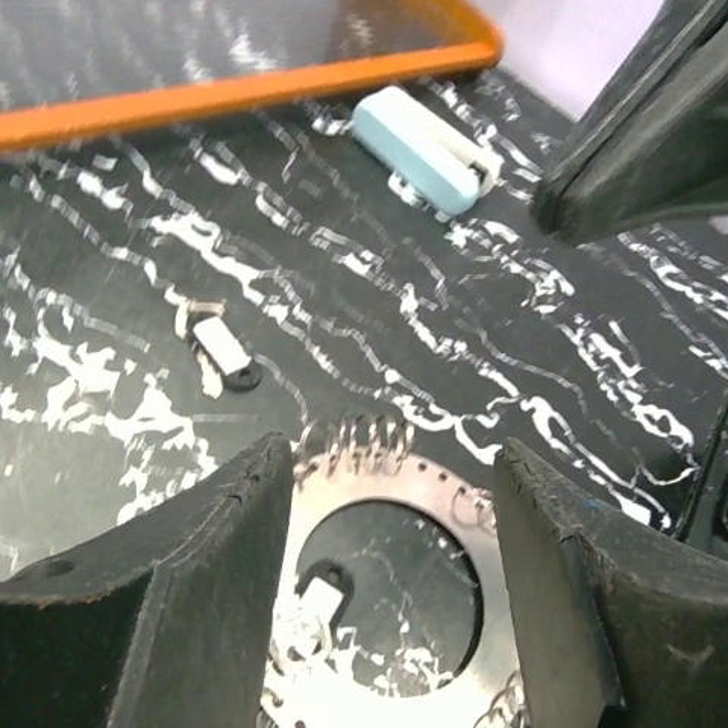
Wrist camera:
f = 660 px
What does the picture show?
Dark gripper fingers reach around a flat metal ring on a black surface with white veins, near tagged keys, a pale blue and white object and an orange-edged item.
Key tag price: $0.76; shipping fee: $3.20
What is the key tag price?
The key tag price is $0.76.
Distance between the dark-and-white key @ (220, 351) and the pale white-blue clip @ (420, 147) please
21.2 cm
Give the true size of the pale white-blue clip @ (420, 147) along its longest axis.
10.5 cm
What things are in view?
Metal ring with small loops, tagged keys, pale blue and white object, orange-edged tray, gripper fingers
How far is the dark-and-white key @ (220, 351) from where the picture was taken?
31.8 cm
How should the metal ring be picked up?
Grip its flat rim firmly and lift slowly so the small rings attached to it don't snag.
